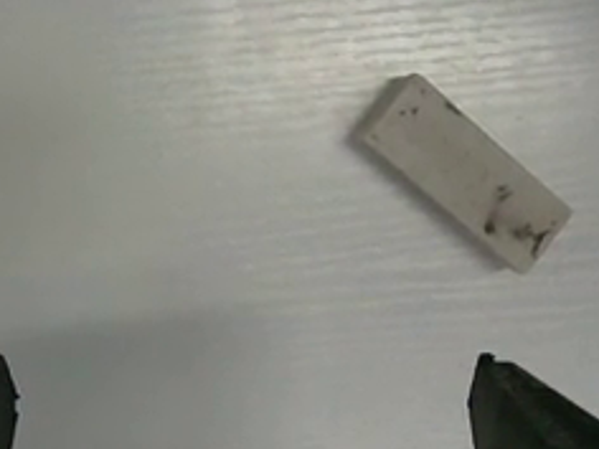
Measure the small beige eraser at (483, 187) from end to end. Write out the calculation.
True span ~ 5.6 cm
Endpoints: (376, 100), (550, 241)
Span in pixels = sqrt((550 - 376)**2 + (241 - 100)**2) = 224 px
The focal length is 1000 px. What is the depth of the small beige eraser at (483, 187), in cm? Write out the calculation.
Depth = focal length * true span / span in pixels = 1000 * 5.6 / 224 = 25.0 cm
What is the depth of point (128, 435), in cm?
24.3
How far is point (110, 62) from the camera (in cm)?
23.0
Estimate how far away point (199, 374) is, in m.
0.244
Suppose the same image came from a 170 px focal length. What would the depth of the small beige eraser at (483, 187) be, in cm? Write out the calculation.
Depth = focal length * true span / span in pixels = 170 * 5.6 / 224 = 4.2 cm
